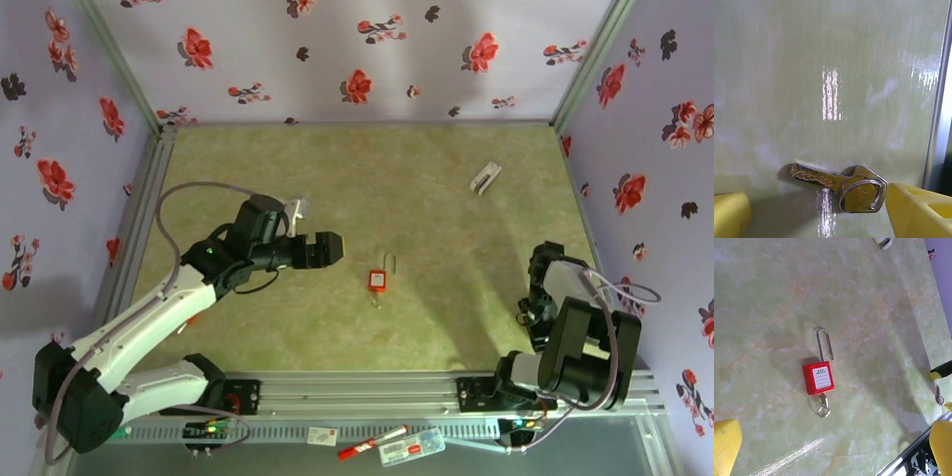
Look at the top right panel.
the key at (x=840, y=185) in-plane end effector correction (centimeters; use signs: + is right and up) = [1.3, 0.4]
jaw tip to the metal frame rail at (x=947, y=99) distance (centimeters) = 8.7
